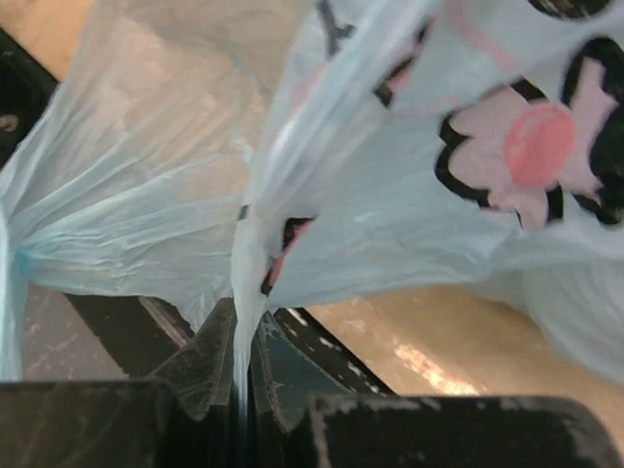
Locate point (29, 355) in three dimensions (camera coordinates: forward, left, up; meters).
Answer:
(0.353, 0.209, -0.090)

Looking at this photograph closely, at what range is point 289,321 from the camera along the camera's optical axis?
279 millimetres

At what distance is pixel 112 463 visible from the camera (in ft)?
0.095

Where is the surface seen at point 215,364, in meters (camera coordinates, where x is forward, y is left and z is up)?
(0.090, 0.018, -0.023)

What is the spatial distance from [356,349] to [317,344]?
0.021m

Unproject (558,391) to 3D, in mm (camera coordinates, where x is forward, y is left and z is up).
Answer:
(230, -104, -67)

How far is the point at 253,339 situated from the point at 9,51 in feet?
1.294

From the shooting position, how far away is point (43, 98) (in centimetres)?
35.7

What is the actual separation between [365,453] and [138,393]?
15 mm

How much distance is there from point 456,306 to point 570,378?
53 millimetres

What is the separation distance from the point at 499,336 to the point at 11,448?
0.236 m

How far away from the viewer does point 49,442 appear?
29 mm

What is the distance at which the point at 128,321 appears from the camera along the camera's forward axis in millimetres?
315

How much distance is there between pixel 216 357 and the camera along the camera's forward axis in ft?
0.307

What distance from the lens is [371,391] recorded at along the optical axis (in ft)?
0.856

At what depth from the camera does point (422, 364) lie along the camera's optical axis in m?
0.253

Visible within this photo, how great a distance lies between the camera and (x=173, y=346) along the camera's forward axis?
30.0 cm

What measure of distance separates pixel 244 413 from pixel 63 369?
12.36 inches
